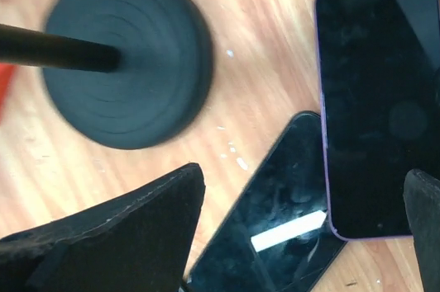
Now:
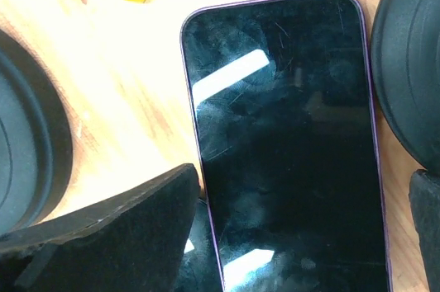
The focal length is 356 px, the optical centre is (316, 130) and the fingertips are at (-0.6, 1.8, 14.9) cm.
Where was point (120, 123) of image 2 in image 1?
[255, 60]
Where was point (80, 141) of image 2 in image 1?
[221, 72]
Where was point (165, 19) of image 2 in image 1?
out of view
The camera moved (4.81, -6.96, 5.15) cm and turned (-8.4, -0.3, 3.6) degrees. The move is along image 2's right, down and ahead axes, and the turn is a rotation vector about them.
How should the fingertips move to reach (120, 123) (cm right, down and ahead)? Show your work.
Same point in image 1: (255, 60)
Lens distortion: small
Without the rotation = (255, 60) rotated by (8.4, 0.3, -3.6) degrees = (248, 8)
Disparity in x = 248 - 120 = 128 px
Pixels from centre = 248 - 316 = -68 px
Depth = (focal length · move right - pixels from centre · move ahead) / disparity = (356 · 4.81 - (-68) · 5.15) / 128 = (1712.36 - (-350.2)) / 128 = 2062.56 / 128 = 16.1 cm
Right of the camera = (x - centre x) · depth / focal length = (120 - 316) · 16.1 / 356 = -8.9 cm
Down from the camera = (y - centre y) · depth / focal length = (123 - 130) · 16.1 / 356 = -0.3 cm
From the fingertips = (right, down, depth) - fingertips = (-8.9, -0.3, 16.1) - (-0.6, 1.8, 14.9) = (-8.3, -2.1, 1.2) cm
Between the fingers? no
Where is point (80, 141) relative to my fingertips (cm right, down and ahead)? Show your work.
Same point in image 1: (221, 72)
Lens distortion: small
Without the rotation = (221, 72) rotated by (8.4, 0.3, -3.6) degrees = (215, 23)
Disparity in x = 215 - 80 = 135 px
Pixels from centre = 215 - 316 = -101 px
Depth = (focal length · move right - pixels from centre · move ahead) / disparity = (356 · 4.81 - (-101) · 5.15) / 135 = (1712.36 - (-520.15)) / 135 = 2232.51 / 135 = 16.5 cm
Right of the camera ≈ -11.1 cm
Down from the camera ≈ 0.5 cm
From the fingertips = (right, down, depth) - fingertips = (-11.1, 0.5, 16.5) - (-0.6, 1.8, 14.9) = (-10.5, -1.3, 1.6) cm
Between the fingers? no
